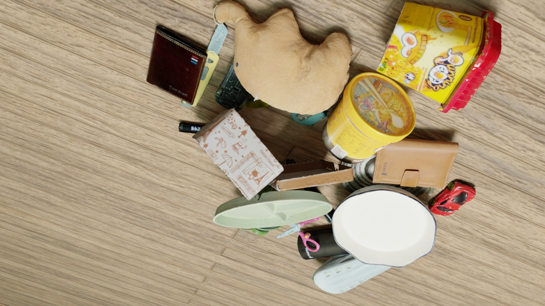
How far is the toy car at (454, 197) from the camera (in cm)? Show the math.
Edge pixels: (431, 212), (471, 183)
Physical span: about 9.9 cm
Apparent span = sqrt((471 - 431)^2 + (212 - 183)^2) = 49 px
Focal length: about 390 px
Distance = focal length * physical span / apparent span = 390 * 9.9 / 49 = 78.8 cm
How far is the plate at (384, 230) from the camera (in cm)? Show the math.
Edge pixels: (331, 224), (436, 225)
Physical span: about 21.5 cm
Apparent span = sqrt((436 - 331)^2 + (225 - 224)^2) = 105 px
Distance = focal length * physical span / apparent span = 390 * 21.5 / 105 = 79.9 cm
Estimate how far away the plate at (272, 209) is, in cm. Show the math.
Edge pixels: (213, 218), (332, 205)
Physical span: about 23.1 cm
Apparent span = sqrt((332 - 213)^2 + (218 - 205)^2) = 120 px
Distance = focal length * physical span / apparent span = 390 * 23.1 / 120 = 75.1 cm
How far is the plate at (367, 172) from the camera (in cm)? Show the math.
Edge pixels: (342, 183), (428, 189)
Physical span: about 16.9 cm
Apparent span = sqrt((428 - 342)^2 + (189 - 183)^2) = 86 px
Distance = focal length * physical span / apparent span = 390 * 16.9 / 86 = 76.6 cm
